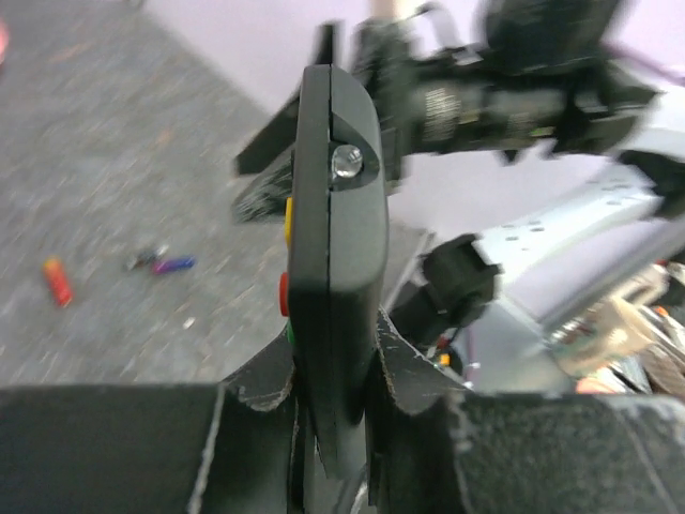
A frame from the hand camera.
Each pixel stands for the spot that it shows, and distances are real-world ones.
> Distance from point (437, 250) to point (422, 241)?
28.9 centimetres
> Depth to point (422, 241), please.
76.8 centimetres
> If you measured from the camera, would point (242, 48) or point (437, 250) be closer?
point (437, 250)
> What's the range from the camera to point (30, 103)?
45.7 centimetres
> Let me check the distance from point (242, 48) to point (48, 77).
36.0 centimetres
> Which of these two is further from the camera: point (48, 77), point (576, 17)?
point (48, 77)
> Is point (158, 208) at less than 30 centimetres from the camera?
no
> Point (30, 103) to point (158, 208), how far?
18.3 centimetres
